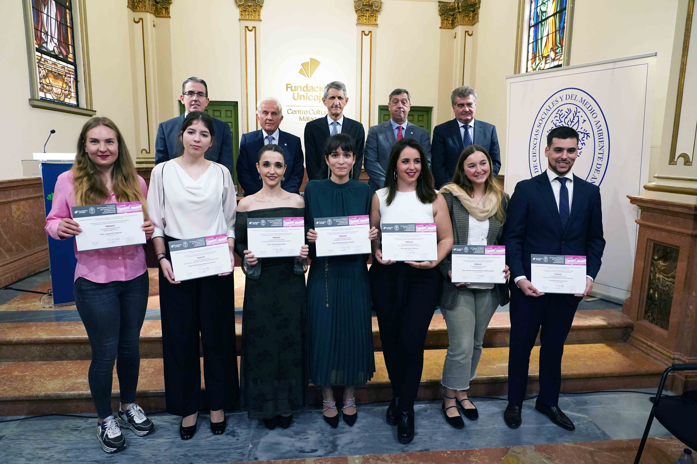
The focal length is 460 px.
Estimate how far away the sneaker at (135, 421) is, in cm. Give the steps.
Edges: (120, 409), (142, 436)
Real size across the line of sight ≈ 20.2 cm
Apparent size = √((142 - 120)² + (436 - 409)²) = 35 px
Distance = focal length · real size / apparent size = 460 · 20.2 / 35 = 265.5 cm
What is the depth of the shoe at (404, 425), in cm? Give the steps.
Edges: (405, 411), (406, 443)
Real size across the line of sight ≈ 19.1 cm
Apparent size = √((406 - 405)² + (443 - 411)²) = 32 px
Distance = focal length · real size / apparent size = 460 · 19.1 / 32 = 274.6 cm
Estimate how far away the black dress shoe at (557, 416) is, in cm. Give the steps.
Edges: (536, 400), (574, 428)
Real size across the line of sight ≈ 29.4 cm
Apparent size = √((574 - 536)² + (428 - 400)²) = 47 px
Distance = focal length · real size / apparent size = 460 · 29.4 / 47 = 287.7 cm
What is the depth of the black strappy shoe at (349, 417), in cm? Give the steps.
Edges: (348, 399), (351, 426)
Real size across the line of sight ≈ 16.5 cm
Apparent size = √((351 - 348)² + (426 - 399)²) = 27 px
Distance = focal length · real size / apparent size = 460 · 16.5 / 27 = 281.1 cm
